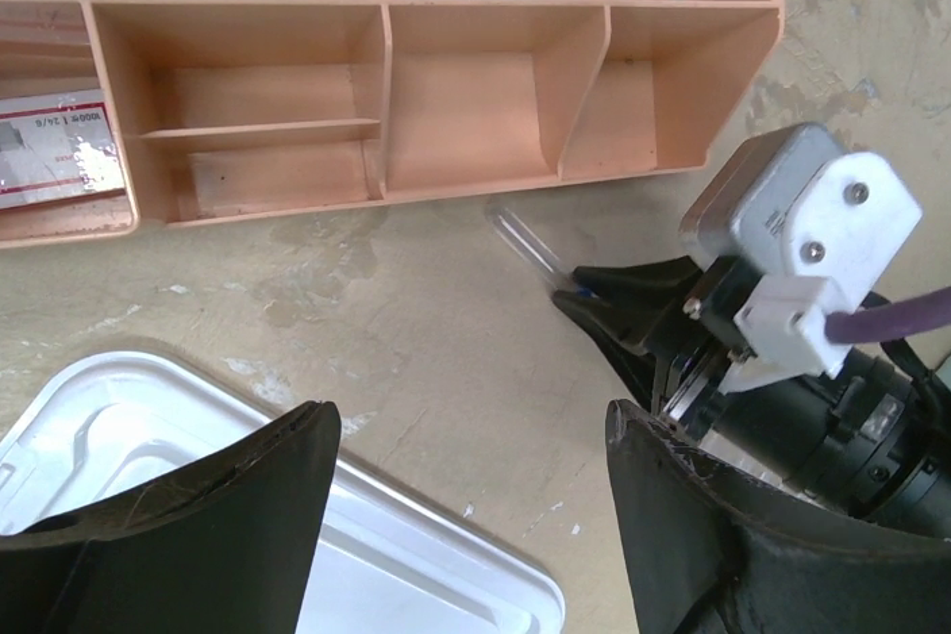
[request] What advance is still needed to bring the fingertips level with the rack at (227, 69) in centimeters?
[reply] Roughly 14.6 cm.
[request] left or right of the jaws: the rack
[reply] Left, that's it.
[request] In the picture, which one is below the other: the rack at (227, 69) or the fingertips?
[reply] In the picture, the fingertips are below the rack at (227, 69).
